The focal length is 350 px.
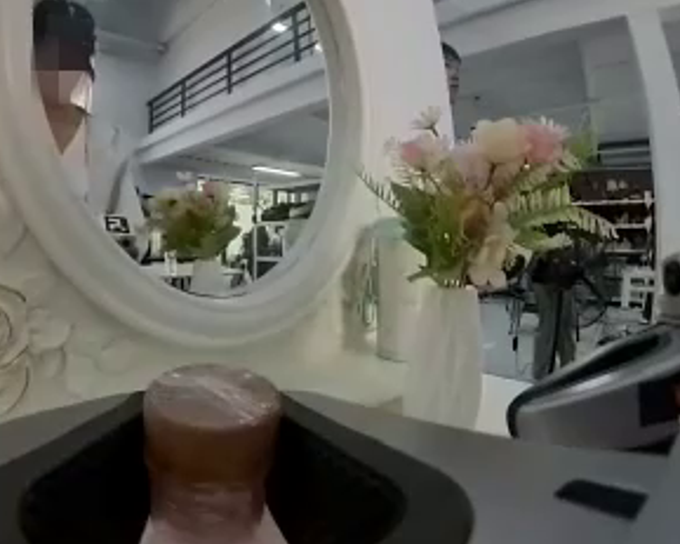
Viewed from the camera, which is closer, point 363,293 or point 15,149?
point 15,149

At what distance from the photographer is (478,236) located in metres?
0.276

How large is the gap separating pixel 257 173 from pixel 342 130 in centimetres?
18.1

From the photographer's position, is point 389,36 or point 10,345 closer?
point 10,345

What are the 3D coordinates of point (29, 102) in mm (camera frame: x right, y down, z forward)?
(-215, -121, 169)

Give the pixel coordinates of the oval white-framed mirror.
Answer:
[170, 78]

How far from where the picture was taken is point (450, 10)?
8.757 ft

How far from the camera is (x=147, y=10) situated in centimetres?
27.4

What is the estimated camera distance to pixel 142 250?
0.291m

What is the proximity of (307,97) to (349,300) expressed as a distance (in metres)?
0.303

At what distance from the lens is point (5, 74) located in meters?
0.150

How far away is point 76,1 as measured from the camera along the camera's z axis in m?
0.205

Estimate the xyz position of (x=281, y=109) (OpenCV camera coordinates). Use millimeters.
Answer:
(-71, -220, 451)

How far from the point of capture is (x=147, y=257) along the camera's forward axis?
296mm

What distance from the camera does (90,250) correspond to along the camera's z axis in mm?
224

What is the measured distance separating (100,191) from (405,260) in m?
0.377

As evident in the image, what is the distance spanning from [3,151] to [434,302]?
1.231 feet

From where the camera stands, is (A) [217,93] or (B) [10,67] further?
(A) [217,93]
